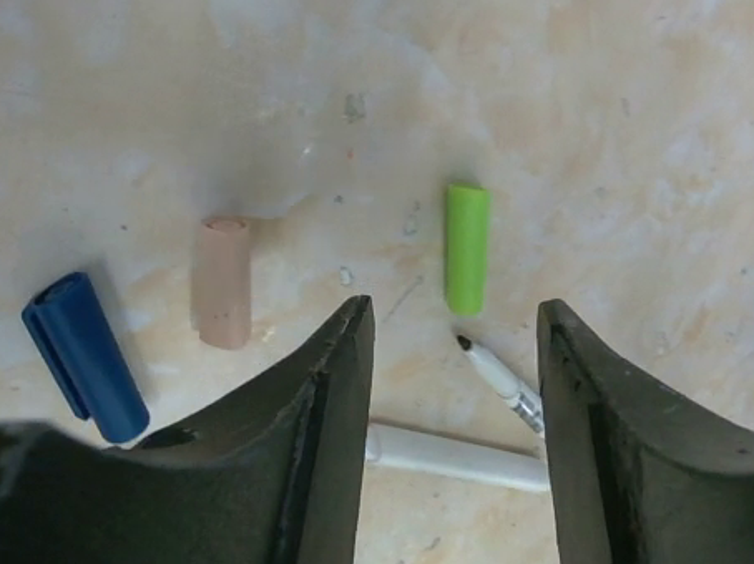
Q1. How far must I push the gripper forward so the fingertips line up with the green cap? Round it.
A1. 2 in.

